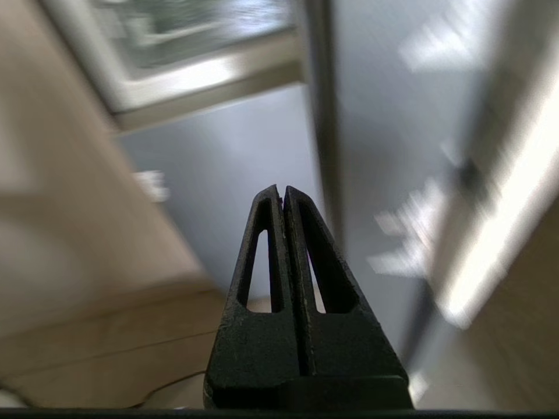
Measured from the camera, point (169, 276) is 118.0 cm away.
Measured from the camera, point (130, 86) is 65.7 cm away.
Measured from the camera, point (287, 37) is 64.8 cm away.
Measured from the camera, point (15, 251) is 94.7 cm away.
Measured from the camera, point (29, 41) is 56.9 cm away.
Measured from the camera, point (39, 342) is 127.7 cm away.
